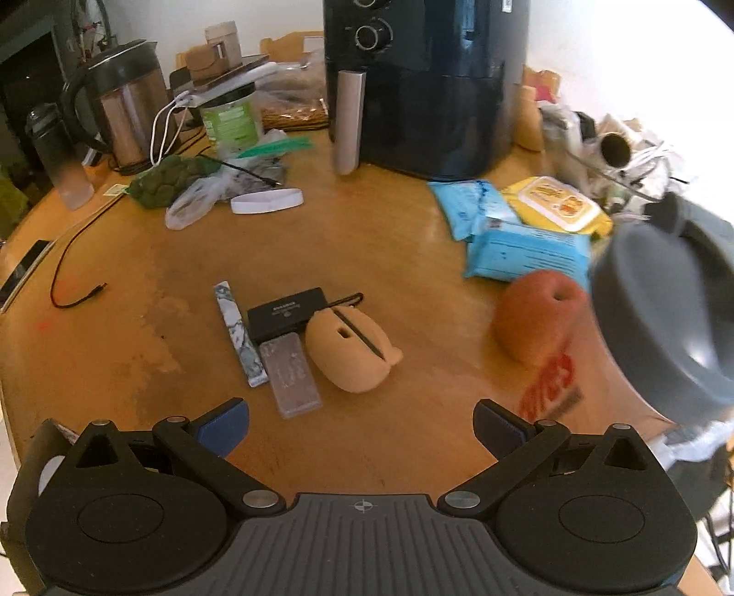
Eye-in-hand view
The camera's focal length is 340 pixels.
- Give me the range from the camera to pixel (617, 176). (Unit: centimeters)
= 26.3
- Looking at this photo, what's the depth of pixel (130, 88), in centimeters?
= 40.7
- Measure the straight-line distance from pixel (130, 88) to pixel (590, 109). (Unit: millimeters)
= 822
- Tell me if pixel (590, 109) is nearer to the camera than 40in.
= Yes
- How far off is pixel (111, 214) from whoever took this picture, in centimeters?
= 43.8
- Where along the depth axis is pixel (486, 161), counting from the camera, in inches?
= 15.9
